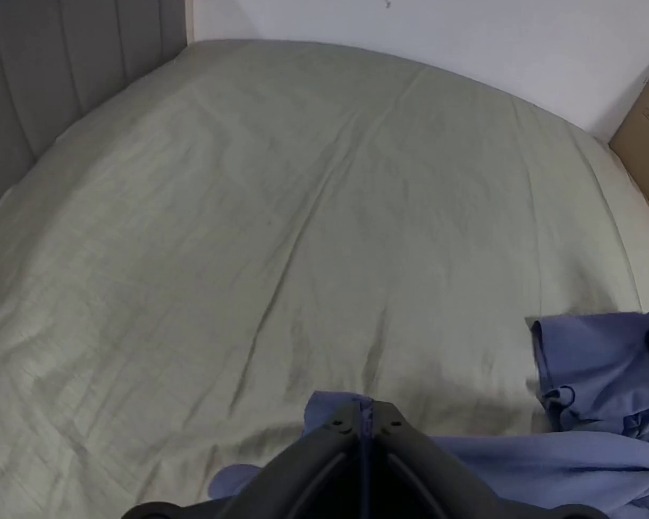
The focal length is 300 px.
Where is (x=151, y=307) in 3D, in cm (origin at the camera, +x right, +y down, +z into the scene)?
(-15.6, 4.0, 24.2)

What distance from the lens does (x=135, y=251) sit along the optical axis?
0.276 metres

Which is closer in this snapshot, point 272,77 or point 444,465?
point 444,465

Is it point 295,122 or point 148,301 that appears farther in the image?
point 295,122

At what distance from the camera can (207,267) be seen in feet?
0.886

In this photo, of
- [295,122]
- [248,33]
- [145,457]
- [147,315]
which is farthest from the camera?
[248,33]

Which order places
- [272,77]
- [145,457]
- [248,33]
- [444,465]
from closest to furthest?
[444,465]
[145,457]
[272,77]
[248,33]

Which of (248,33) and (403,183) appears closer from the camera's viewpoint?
(403,183)

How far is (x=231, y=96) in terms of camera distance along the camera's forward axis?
0.485 metres

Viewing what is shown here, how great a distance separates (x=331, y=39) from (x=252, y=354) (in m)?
0.912

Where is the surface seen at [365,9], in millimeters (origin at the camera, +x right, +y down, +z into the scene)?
(88, -717, 670)

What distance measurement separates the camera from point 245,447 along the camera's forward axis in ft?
0.603

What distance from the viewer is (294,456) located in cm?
7.1

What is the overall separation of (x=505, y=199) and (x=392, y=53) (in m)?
0.663

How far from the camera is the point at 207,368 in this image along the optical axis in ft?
0.708

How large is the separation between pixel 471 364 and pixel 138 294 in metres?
0.306

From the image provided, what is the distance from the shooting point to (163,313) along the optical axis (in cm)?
24.0

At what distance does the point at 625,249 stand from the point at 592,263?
152mm

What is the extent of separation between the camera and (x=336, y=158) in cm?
38.5

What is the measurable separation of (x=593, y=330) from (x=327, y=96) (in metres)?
0.539

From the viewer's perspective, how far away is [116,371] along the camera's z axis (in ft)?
0.671

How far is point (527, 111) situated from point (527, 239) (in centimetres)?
60.4

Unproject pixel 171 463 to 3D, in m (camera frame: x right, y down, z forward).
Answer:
(-0.116, 0.143, 0.169)
